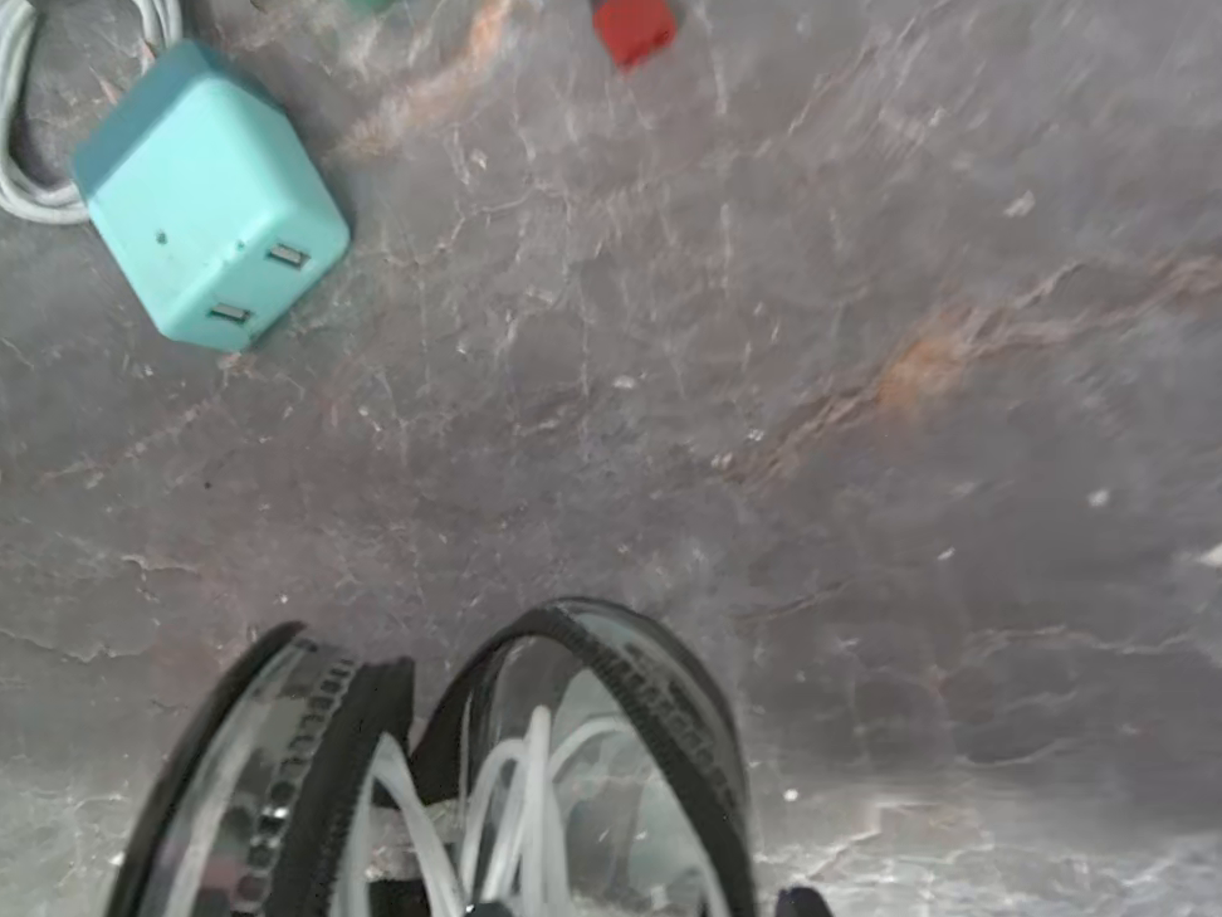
> To find the teal adapter in a copy of this photo rotated 180 degrees, should you look on the left or right?
right
> Would the teal adapter appear on the left or right if this photo were shown unmirrored?
left
